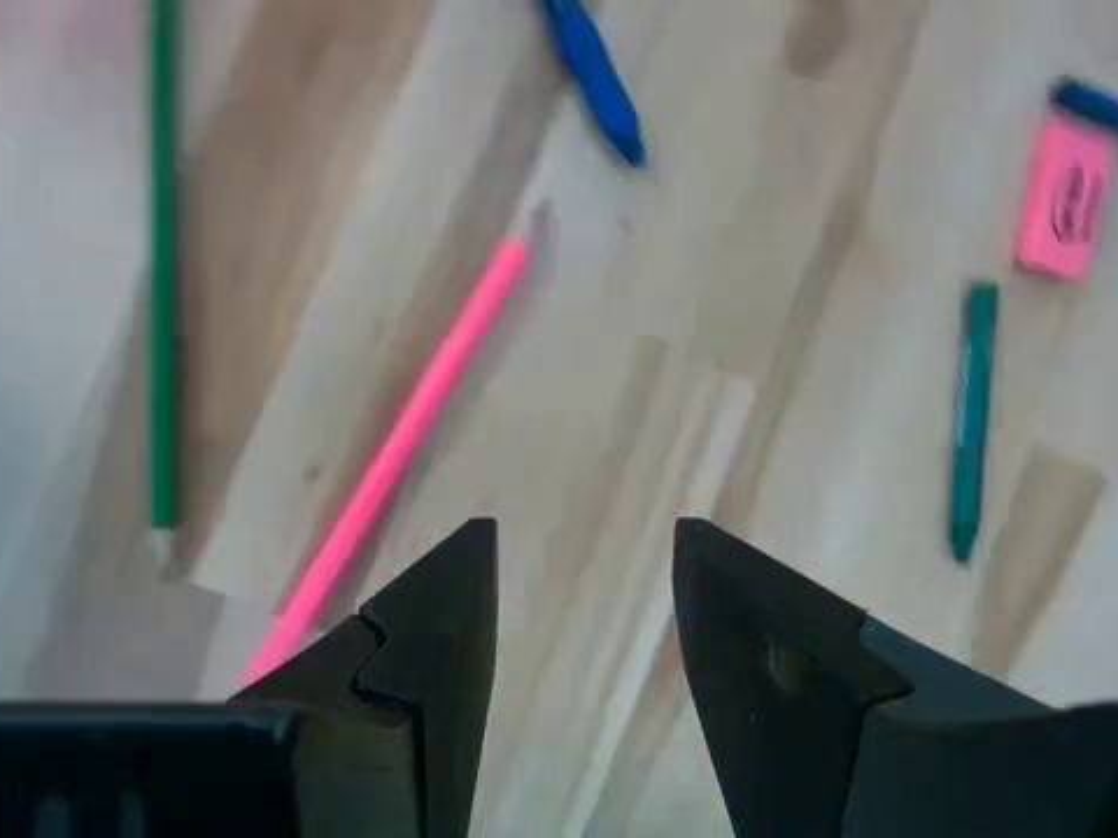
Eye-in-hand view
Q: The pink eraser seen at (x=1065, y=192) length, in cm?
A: It comes to about 5cm.
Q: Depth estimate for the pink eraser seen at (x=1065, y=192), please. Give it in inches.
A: The pink eraser seen at (x=1065, y=192) sits about 10in away.
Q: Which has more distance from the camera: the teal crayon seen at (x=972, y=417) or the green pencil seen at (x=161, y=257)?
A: The teal crayon is the more distant one.
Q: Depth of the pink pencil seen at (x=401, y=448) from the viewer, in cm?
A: Depth: 21cm.
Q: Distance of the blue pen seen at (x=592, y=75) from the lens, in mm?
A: It's 216mm away.
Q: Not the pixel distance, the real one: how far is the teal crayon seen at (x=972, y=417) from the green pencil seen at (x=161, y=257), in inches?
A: Best guess: 10in.
